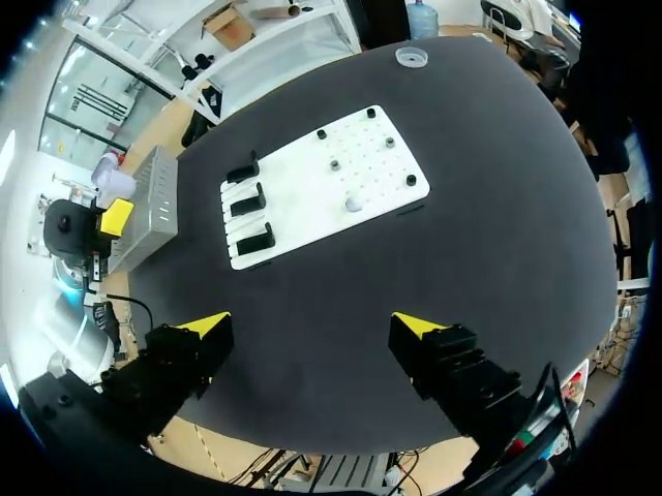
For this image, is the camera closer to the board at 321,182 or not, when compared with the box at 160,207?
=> yes
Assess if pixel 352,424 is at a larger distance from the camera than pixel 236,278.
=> no
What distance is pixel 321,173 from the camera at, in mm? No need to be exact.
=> 289 mm
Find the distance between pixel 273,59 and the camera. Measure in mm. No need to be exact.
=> 1301 mm
